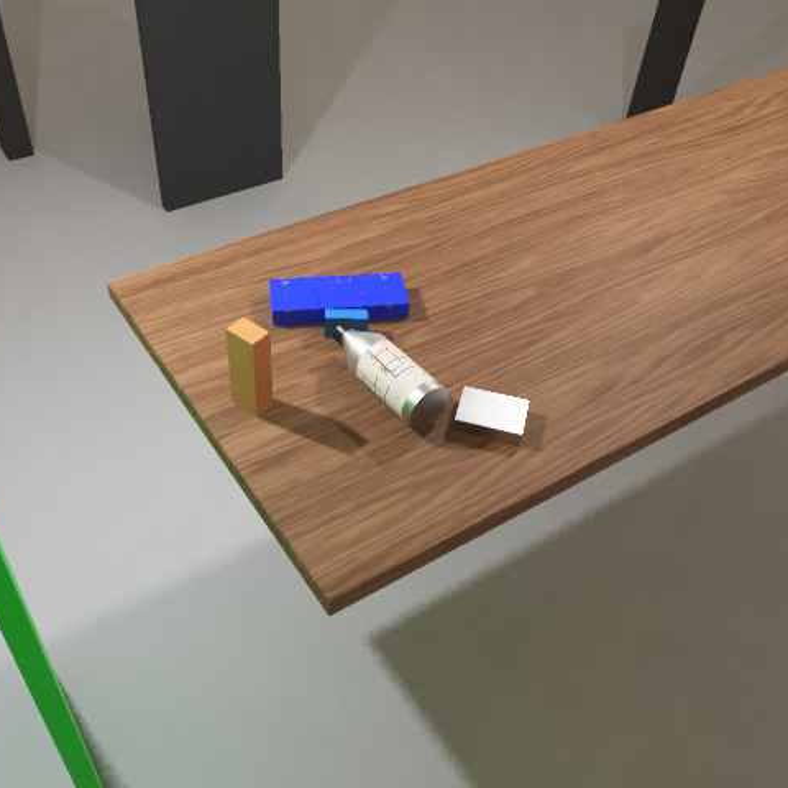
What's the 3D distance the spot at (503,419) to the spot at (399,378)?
13.8 centimetres.

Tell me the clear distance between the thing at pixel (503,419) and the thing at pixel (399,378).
1.5 centimetres.

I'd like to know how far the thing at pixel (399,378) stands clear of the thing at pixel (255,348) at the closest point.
10.6 centimetres.

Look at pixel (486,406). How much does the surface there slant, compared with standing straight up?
90 degrees.

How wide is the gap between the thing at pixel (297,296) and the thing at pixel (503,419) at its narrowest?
16.7 centimetres.

